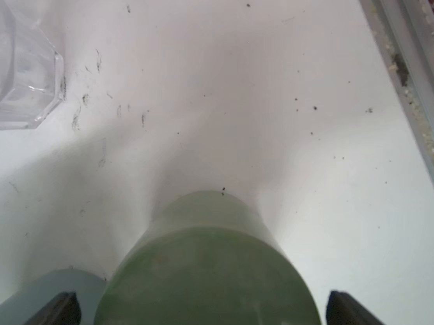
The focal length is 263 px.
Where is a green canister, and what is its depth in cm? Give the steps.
Position in the image: (214, 245)
Opposite edges: (105, 291), (309, 291)
Size in the image = 309 − 105 = 204 px
Real size ≈ 6.7 cm
Distance from the camera = focal length × real size ÷ size in the image = 263 × 6.7 ÷ 204 = 8.6 cm
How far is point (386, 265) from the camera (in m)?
0.168
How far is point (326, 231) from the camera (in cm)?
16.9
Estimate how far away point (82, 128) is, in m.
0.171
